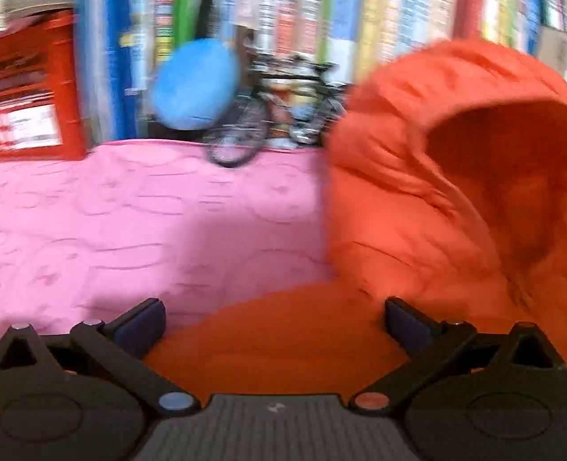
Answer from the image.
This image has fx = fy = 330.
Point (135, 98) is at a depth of 0.258 metres.
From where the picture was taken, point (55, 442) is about 0.040 metres away.
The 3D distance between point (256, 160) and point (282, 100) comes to 0.060 metres.
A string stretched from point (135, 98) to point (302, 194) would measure 0.170 metres.
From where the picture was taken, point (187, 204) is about 0.232 metres away.
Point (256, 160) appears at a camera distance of 0.284 metres.
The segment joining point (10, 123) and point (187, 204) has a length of 0.223 metres.
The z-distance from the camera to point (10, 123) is 0.240 metres.
